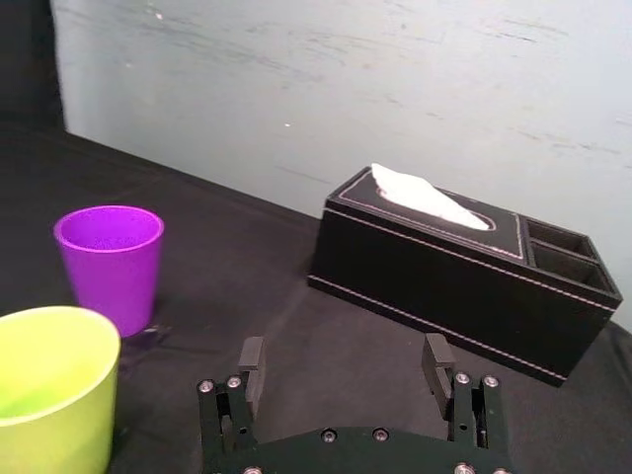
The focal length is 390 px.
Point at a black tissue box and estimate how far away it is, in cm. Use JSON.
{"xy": [520, 291], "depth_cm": 30.2}
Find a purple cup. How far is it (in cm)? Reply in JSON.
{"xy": [109, 242], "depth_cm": 29.5}
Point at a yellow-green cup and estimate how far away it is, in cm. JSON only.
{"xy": [60, 351], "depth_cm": 19.3}
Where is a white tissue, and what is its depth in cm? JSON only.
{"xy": [409, 192], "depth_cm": 35.9}
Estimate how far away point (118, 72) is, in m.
0.867
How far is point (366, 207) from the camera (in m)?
0.334
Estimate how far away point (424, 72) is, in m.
0.627
